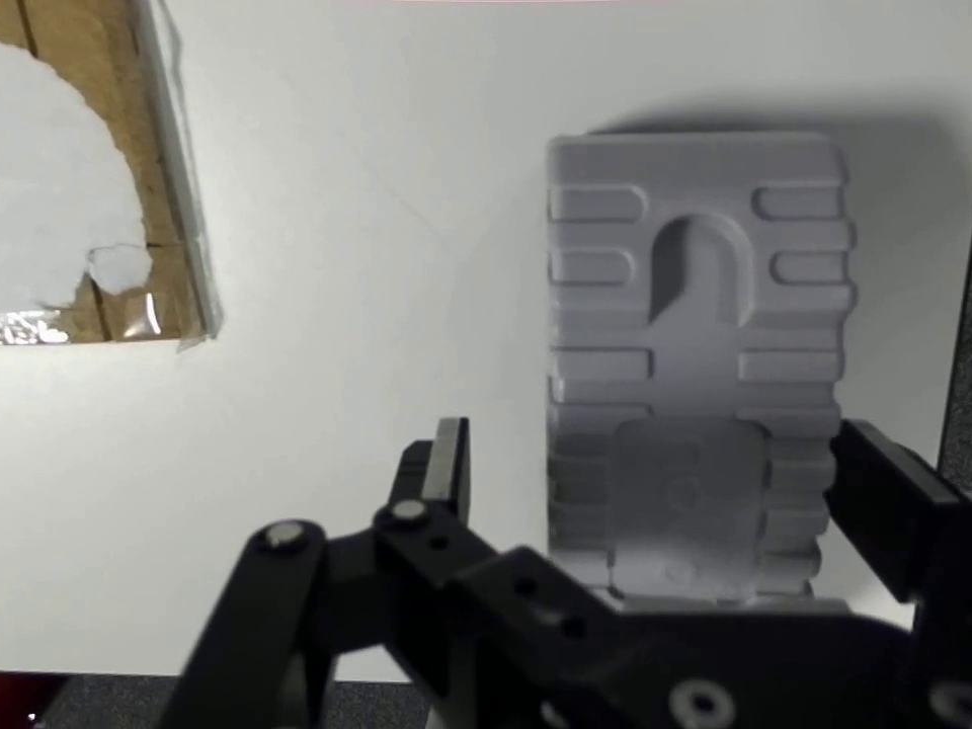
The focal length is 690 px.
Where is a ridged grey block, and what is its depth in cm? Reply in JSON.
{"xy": [700, 226], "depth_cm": 12.3}
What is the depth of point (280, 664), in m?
0.082
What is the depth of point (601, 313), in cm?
12.3
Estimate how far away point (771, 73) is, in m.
0.156
